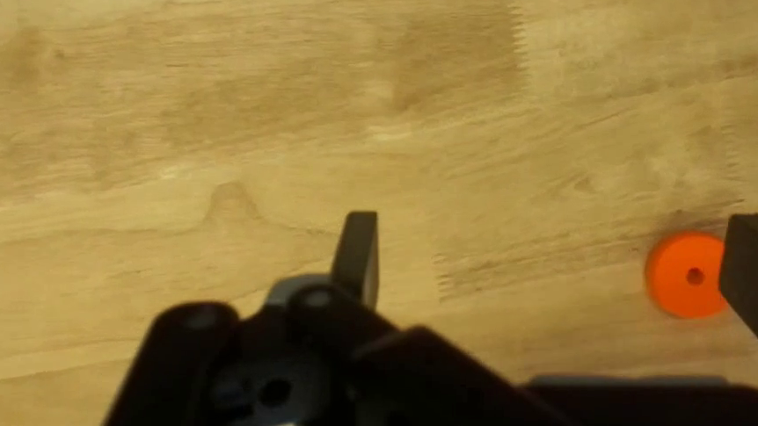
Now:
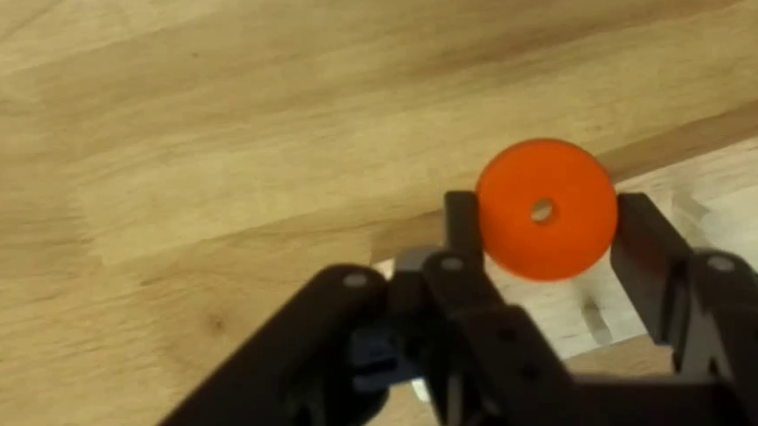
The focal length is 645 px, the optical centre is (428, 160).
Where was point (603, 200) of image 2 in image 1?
moved
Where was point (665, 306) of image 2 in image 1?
on the gripper
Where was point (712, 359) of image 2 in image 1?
on the gripper
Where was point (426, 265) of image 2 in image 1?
on the gripper
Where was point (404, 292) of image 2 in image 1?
on the gripper
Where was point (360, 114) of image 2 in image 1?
hidden
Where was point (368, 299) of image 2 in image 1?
on the gripper
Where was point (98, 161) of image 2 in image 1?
hidden
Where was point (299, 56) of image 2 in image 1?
hidden
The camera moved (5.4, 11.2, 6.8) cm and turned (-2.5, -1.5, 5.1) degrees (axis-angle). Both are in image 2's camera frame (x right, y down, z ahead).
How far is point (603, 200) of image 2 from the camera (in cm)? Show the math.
Same point in image 1: it moved, so can't triangulate
Depth by eye ≈ 15.9 cm
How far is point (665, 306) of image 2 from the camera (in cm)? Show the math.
Same point in image 1: it moves with the camera, so can't triangulate
Depth by eye ≈ 13.5 cm
